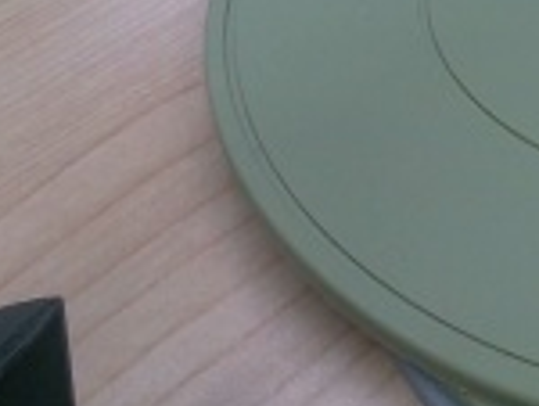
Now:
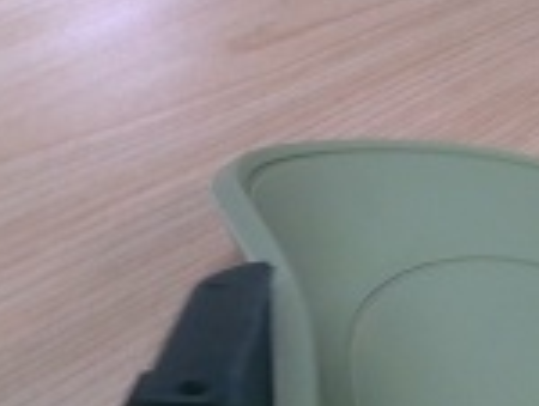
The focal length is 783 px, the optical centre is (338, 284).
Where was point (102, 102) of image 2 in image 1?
out of view
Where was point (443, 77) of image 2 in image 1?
out of view
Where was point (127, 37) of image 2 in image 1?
out of view
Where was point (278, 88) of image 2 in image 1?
out of view
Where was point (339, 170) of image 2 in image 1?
out of view
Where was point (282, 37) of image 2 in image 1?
out of view
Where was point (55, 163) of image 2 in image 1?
out of view
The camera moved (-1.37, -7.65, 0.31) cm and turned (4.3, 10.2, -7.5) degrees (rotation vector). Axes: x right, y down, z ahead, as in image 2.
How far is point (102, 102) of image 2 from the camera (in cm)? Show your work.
Match in image 1: out of view, so can't triangulate
Depth ~ 20.2 cm
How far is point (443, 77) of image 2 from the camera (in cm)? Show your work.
Match in image 1: out of view, so can't triangulate
Depth ~ 23.3 cm
